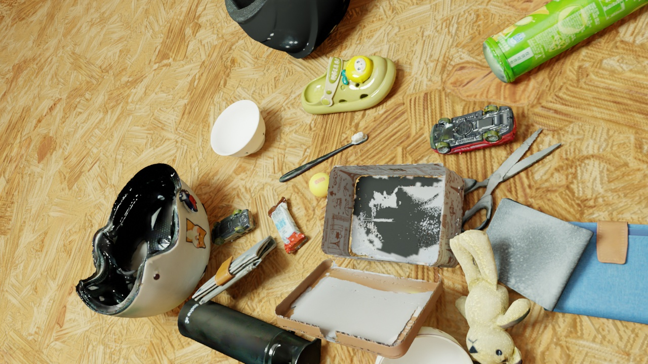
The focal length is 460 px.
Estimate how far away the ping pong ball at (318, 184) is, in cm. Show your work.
Edge pixels: (319, 172), (319, 197)
Actual size across the line of sight ~ 4.1 cm
Apparent size = 197 - 172 = 25 px
Depth = focal length * actual size / apparent size = 460 * 4.1 / 25 = 75.4 cm
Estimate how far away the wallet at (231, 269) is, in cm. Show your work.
Edge pixels: (192, 298), (275, 240)
Actual size across the line of sight ~ 16.3 cm
Apparent size = sqrt((275 - 192)**2 + (298 - 240)**2) = 101 px
Depth = focal length * actual size / apparent size = 460 * 16.3 / 101 = 74.2 cm
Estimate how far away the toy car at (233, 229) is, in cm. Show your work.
Edge pixels: (211, 238), (252, 215)
Actual size across the line of sight ~ 8.3 cm
Apparent size = sqrt((252 - 211)**2 + (238 - 215)**2) = 47 px
Depth = focal length * actual size / apparent size = 460 * 8.3 / 47 = 81.2 cm
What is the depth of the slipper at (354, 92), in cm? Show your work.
Edge pixels: (305, 87), (394, 81)
Actual size across the line of sight ~ 15.4 cm
Apparent size = sqrt((394 - 305)**2 + (87 - 81)**2) = 89 px
Depth = focal length * actual size / apparent size = 460 * 15.4 / 89 = 79.6 cm
